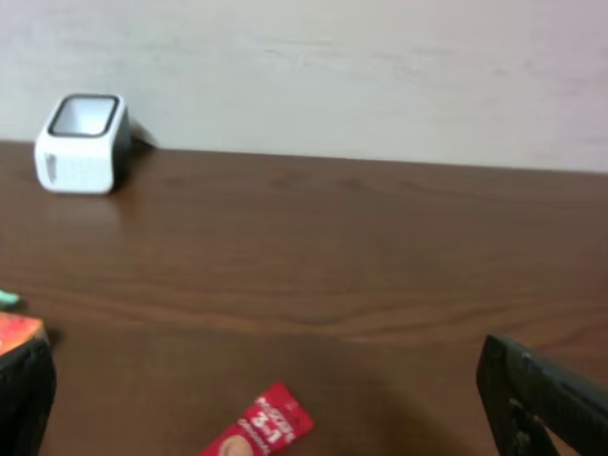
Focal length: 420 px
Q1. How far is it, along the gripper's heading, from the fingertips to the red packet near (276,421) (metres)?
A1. 0.109 m

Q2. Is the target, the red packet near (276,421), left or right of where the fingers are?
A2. right

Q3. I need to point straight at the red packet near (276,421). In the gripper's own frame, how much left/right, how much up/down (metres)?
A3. 0.010 m to the right, 0.145 m down

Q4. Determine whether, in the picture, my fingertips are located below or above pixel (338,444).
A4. above

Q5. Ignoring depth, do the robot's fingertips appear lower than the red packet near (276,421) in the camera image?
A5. no

